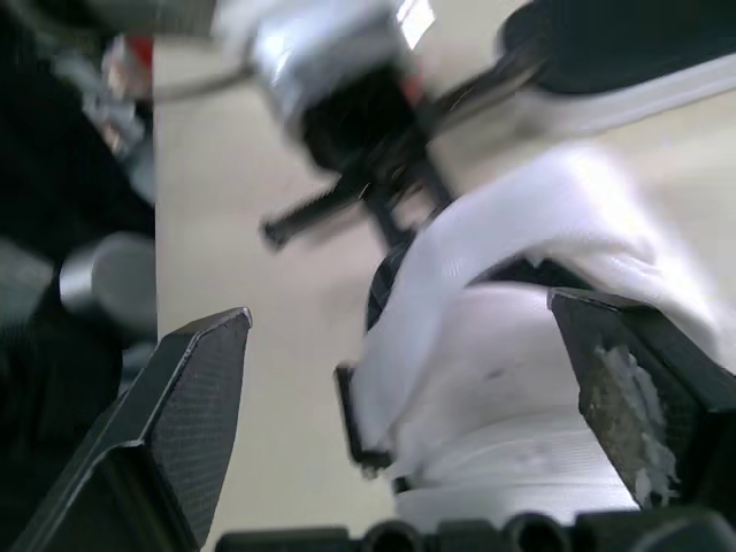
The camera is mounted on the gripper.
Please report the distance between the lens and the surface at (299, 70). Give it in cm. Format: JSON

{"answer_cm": 15.0}

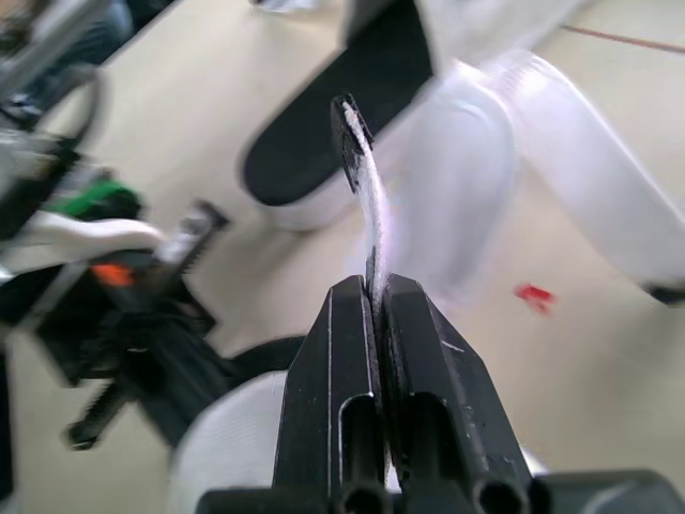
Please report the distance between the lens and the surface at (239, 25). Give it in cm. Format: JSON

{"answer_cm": 41.5}

